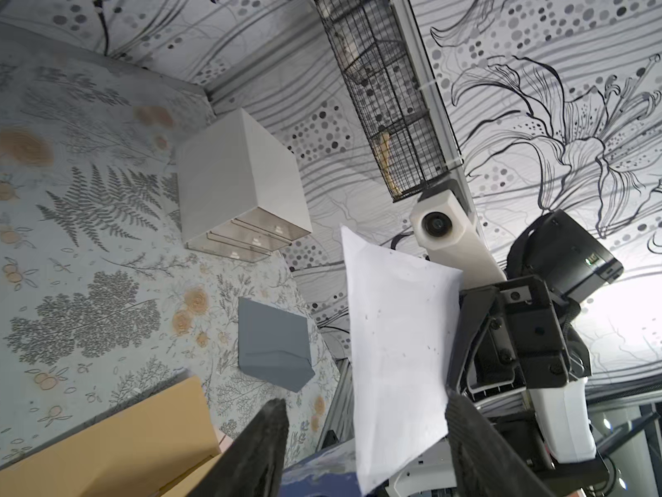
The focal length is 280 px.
In the gripper's forward direction, the gap from the tips to the white drawer box at pixel (236, 181) measures 353 millimetres.
The side of the gripper that the white drawer box at pixel (236, 181) is on is the left.
